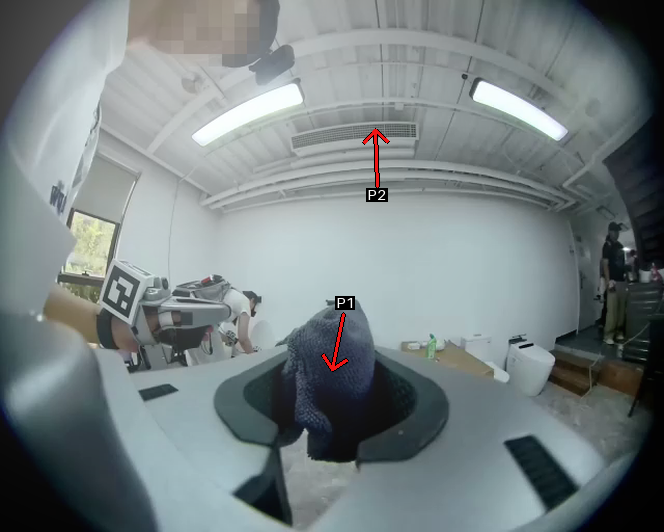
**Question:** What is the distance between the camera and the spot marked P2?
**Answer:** Somewhere near 1.19 m.

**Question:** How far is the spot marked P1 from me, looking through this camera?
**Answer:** It's about 0.07 m away.

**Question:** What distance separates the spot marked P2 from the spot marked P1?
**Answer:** It's about 1.78 m.

